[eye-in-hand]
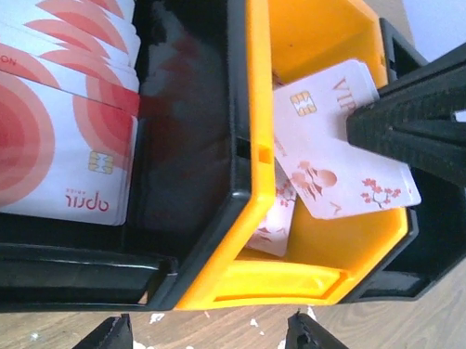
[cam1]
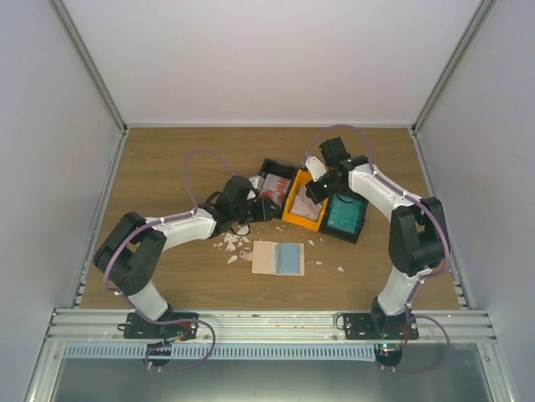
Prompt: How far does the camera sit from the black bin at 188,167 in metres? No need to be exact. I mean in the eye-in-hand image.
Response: approx. 0.14 m

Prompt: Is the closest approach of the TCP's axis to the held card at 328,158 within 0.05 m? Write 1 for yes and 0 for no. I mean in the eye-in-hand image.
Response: 0

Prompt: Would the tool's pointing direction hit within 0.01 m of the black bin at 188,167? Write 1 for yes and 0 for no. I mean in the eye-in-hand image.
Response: 0

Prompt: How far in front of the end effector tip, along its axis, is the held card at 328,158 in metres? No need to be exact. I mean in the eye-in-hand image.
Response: approx. 0.10 m

